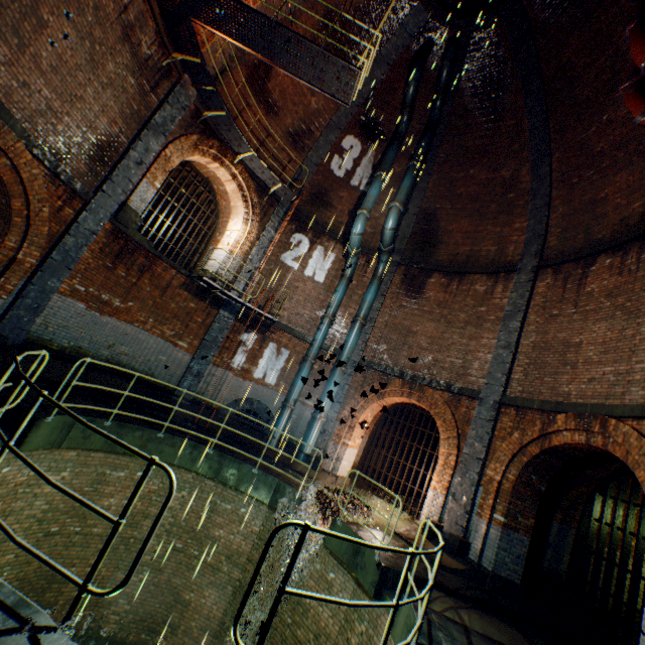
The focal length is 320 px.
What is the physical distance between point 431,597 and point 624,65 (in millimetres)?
15144

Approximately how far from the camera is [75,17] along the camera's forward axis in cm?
684

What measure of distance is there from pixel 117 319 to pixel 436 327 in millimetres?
11549

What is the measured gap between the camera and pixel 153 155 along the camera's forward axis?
33.5ft

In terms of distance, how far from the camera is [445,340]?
1245 centimetres

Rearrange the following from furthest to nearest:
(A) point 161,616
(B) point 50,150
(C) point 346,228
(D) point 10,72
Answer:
(C) point 346,228, (A) point 161,616, (B) point 50,150, (D) point 10,72

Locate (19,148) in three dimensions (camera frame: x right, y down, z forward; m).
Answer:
(-6.44, -3.70, 6.86)

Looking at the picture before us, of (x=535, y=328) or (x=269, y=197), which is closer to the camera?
(x=535, y=328)

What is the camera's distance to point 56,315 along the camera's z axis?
912 cm

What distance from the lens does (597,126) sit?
10.5 meters

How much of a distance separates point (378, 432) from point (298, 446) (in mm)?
4379

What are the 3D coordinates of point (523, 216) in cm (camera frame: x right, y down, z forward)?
(777, -411, 1247)

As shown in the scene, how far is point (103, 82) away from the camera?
811cm

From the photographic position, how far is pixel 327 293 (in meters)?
14.6

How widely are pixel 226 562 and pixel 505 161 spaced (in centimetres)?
1718

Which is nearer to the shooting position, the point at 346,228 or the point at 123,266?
the point at 123,266

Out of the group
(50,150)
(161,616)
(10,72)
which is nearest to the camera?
(10,72)

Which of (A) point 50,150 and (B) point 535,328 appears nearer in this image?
(A) point 50,150

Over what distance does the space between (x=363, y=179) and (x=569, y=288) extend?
980 cm

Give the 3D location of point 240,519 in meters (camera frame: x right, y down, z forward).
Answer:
(-2.37, 5.68, 9.29)

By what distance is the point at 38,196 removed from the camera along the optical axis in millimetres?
7637

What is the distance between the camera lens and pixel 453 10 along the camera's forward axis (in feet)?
39.3

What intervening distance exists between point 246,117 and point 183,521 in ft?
46.5
